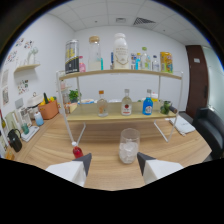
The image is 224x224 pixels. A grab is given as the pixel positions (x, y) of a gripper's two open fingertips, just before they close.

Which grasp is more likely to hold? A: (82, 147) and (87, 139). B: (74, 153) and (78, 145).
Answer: B

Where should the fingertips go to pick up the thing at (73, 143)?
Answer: [[71, 150], [80, 147]]

